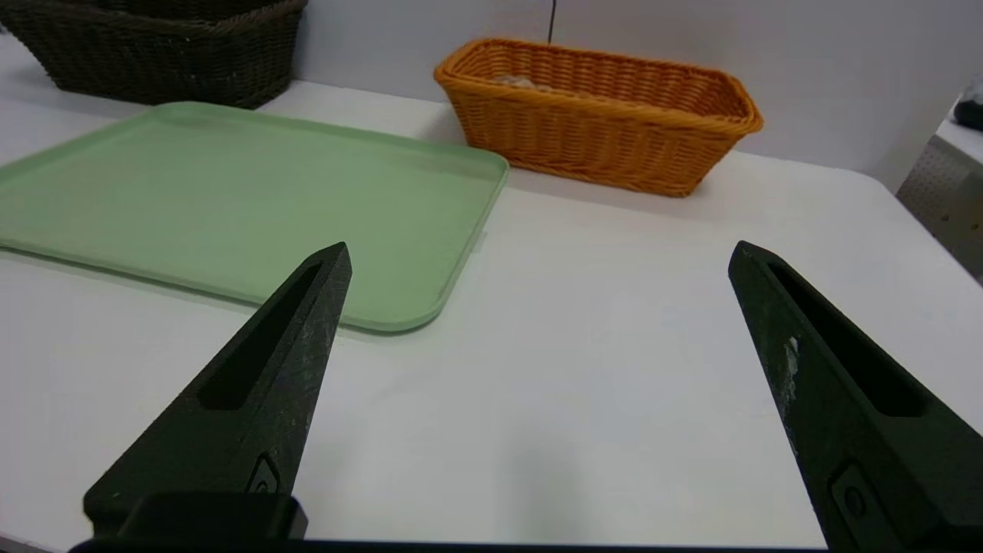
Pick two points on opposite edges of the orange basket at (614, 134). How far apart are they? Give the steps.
Actual size: about 25.2 cm
Edges: (448, 96), (738, 138)
Size in the image = sqrt((738 - 448)^2 + (138 - 96)^2) = 293 px
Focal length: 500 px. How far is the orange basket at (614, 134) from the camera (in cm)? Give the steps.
Distance from the camera = focal length * actual size / size in the image = 500 * 25.2 / 293 = 43.0 cm
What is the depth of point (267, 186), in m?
0.42
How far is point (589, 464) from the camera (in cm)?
23.7
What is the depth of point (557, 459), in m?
0.24
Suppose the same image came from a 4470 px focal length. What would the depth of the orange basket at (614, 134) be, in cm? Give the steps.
Distance from the camera = focal length * actual size / size in the image = 4470 * 25.2 / 293 = 384.5 cm
